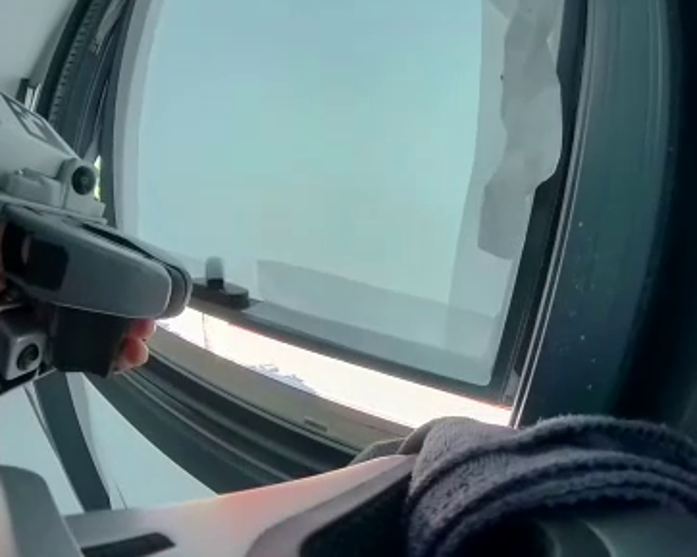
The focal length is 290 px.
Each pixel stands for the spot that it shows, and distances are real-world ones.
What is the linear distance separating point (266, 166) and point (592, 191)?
375 millimetres

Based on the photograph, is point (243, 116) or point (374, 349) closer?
point (374, 349)

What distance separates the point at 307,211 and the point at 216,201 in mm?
170

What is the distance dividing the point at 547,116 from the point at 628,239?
144 mm

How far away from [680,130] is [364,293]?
30.3 centimetres

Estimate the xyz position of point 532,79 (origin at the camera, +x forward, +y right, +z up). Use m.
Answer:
(0.164, 0.118, 0.150)

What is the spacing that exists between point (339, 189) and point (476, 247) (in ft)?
0.53

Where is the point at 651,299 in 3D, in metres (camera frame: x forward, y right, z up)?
(0.060, 0.096, -0.003)

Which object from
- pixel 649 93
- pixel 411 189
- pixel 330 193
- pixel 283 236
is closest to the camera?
pixel 649 93

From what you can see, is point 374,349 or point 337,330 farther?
point 337,330

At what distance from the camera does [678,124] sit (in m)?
0.05

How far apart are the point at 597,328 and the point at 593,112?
75 millimetres

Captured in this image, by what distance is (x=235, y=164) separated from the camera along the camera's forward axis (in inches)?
16.10

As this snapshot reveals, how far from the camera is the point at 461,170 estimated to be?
0.26 m

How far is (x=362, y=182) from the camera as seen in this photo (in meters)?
0.31

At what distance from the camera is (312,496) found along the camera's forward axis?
7.0 cm

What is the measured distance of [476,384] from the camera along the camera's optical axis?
0.775 feet

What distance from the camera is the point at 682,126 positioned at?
53mm

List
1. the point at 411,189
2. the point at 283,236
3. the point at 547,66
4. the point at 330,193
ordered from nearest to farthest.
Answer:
the point at 547,66 → the point at 411,189 → the point at 330,193 → the point at 283,236

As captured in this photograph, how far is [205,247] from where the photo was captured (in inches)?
18.43

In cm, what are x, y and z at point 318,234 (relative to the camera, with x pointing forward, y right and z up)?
(35.3, -3.5, 5.1)

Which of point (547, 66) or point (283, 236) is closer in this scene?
point (547, 66)

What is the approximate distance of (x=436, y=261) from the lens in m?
0.28
